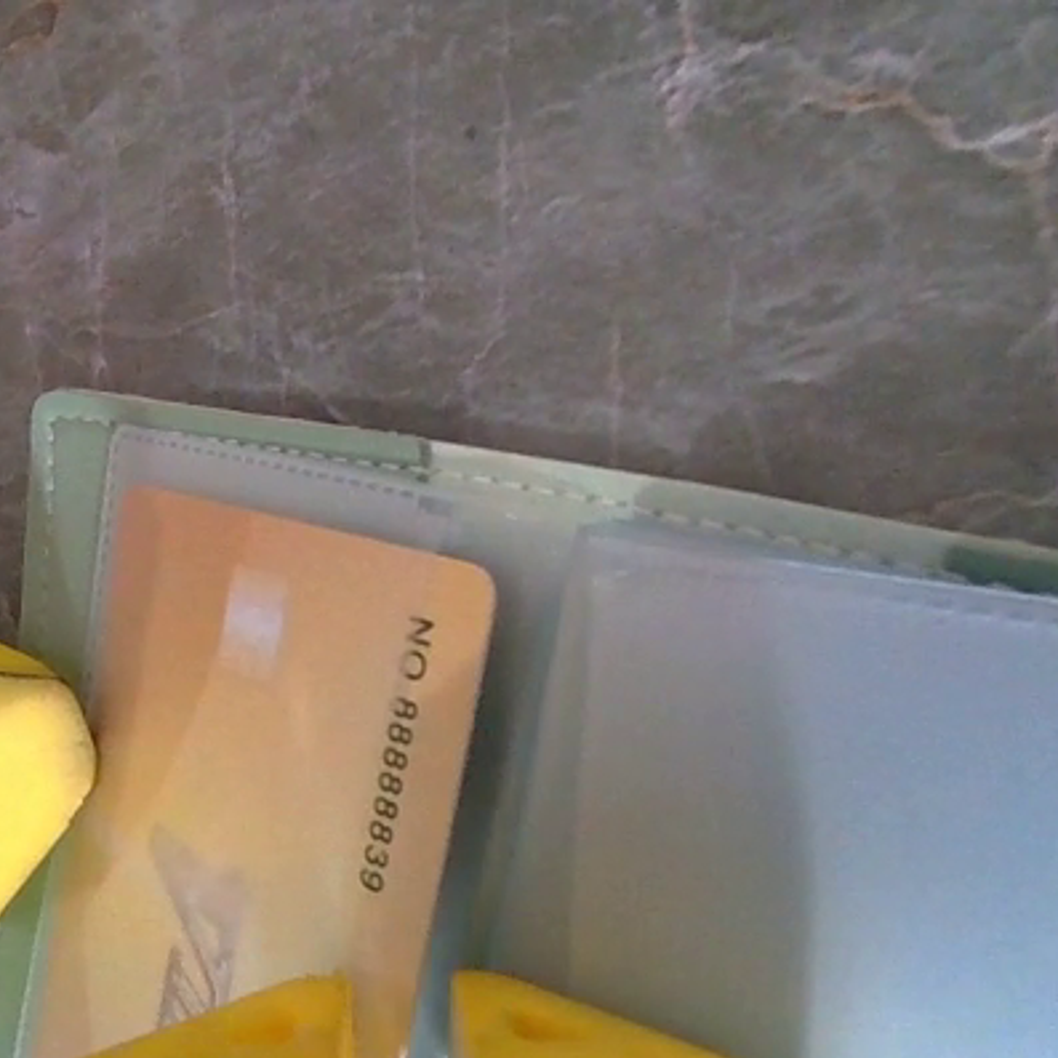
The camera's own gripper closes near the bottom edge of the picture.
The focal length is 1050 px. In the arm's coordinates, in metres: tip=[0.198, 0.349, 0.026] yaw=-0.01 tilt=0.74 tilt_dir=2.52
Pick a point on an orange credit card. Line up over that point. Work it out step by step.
Orange credit card: pixel (257, 774)
Going straight down, the gripper lands at: (409, 1019)
Error right in the picture ≈ -0.018 m
Error up in the picture ≈ 0.021 m
Picture right, in the arm's axes = (cos(yaw), sin(yaw)) = (cos(-0.01), sin(-0.01)) = (1.000, -0.010)
Picture up, in the arm's axes = (-sin(yaw), cos(yaw)) = (0.010, 1.000)
Move = error right × picture right + error up × picture up = -0.018 × (1.000, -0.010) + 0.021 × (0.010, 1.000) = (-0.018, 0.021) m
Goal = tip + move = (0.198, 0.349) + (-0.018, 0.021) = (0.180, 0.370) m
Length of the move = √((-0.018)² + 0.021²) = 0.028 m
Lined up to begin with (within 0.02 m)? 0.028 ≥ 0.02, so no
